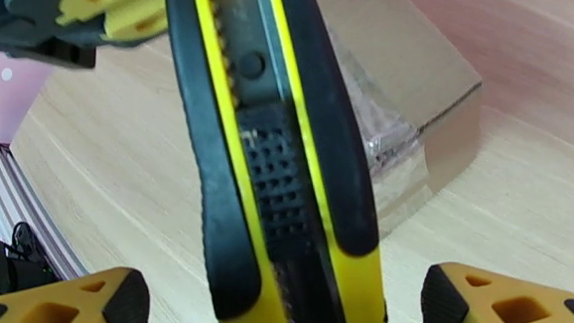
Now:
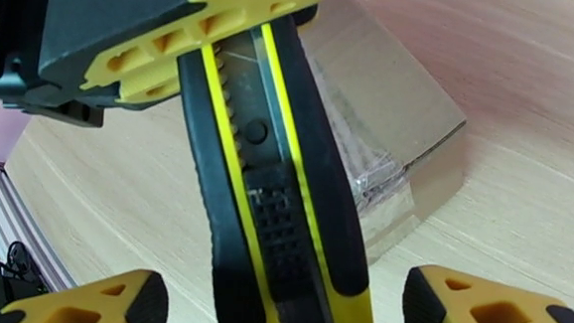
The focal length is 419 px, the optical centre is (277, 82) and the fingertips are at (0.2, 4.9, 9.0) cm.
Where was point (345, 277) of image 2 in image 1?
[351, 235]
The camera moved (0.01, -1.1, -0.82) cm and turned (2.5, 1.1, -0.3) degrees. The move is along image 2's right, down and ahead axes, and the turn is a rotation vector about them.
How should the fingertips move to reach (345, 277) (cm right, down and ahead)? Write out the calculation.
Match in image 1: (351, 235)
Lens distortion: too large to triangulate
Depth ≈ 8.6 cm
Right of the camera ≈ 1.5 cm
Down from the camera ≈ 4.4 cm
From the fingertips = (right, down, depth) − fingertips = (1.5, 4.4, 8.6) − (0.2, 4.9, 9.0) = (1.3, -0.5, -0.4) cm
Between the fingers? yes
